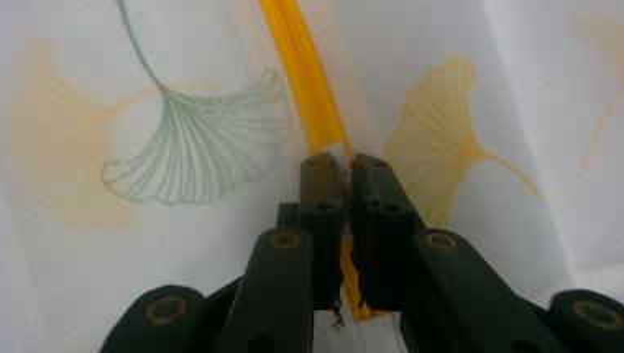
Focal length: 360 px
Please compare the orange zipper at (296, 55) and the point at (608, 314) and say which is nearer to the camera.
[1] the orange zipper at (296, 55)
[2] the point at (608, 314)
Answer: 2
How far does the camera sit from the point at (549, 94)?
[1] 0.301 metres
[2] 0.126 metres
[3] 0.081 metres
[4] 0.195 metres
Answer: 2
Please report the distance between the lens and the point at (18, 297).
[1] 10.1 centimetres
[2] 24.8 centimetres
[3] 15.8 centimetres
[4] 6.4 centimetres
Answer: 1
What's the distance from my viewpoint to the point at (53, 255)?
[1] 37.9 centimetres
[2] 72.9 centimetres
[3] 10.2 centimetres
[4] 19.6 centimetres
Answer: 3
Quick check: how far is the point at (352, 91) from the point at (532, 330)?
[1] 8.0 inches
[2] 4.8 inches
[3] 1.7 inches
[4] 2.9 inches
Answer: 4
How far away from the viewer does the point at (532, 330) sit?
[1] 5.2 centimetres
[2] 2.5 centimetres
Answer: 1
